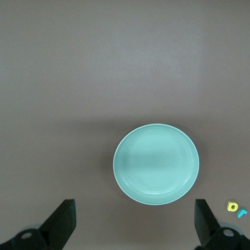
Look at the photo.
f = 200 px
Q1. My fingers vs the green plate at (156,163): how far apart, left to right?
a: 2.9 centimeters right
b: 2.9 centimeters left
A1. a

